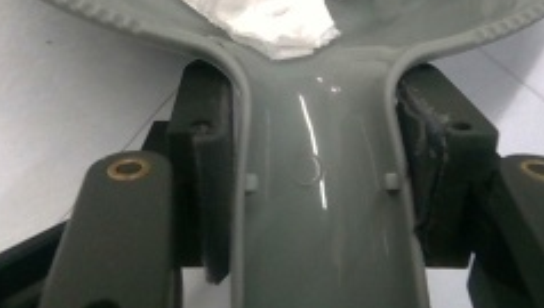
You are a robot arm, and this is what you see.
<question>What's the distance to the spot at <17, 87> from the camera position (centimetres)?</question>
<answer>The spot at <17, 87> sits about 12 centimetres away.</answer>
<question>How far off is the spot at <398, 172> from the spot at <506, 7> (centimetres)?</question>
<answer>Somewhere around 5 centimetres.</answer>
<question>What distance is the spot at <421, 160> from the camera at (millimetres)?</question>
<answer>That's 87 millimetres.</answer>
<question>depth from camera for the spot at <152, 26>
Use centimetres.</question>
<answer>Roughly 10 centimetres from the viewpoint.</answer>
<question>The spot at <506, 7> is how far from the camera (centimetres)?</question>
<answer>It's roughly 11 centimetres from the lens.</answer>
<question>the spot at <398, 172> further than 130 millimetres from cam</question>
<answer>No.</answer>
